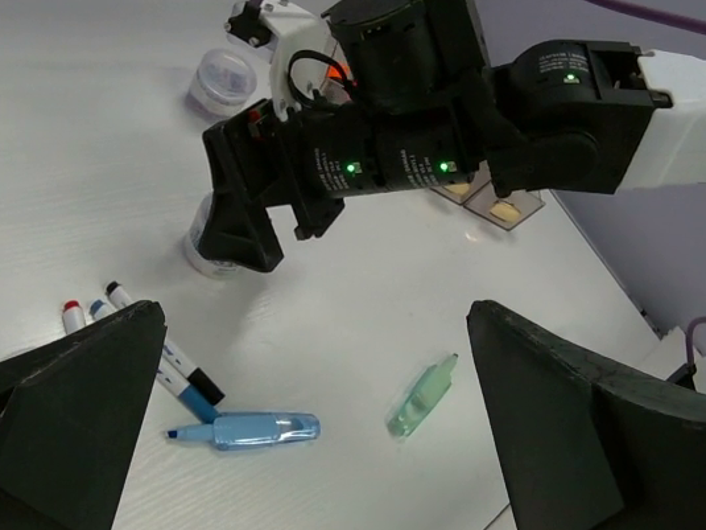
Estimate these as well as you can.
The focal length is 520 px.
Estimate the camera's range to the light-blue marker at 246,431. 0.381 m
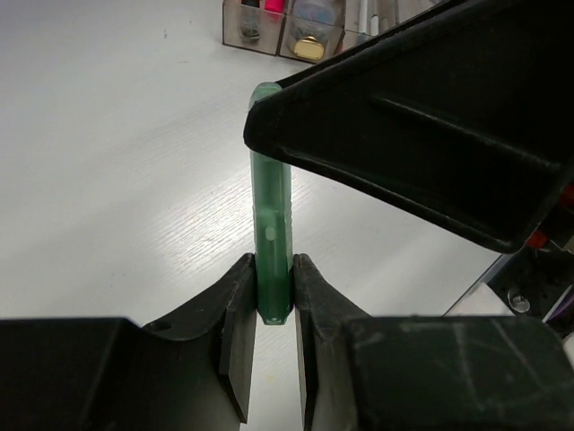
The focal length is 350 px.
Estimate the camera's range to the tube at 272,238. 0.114 m
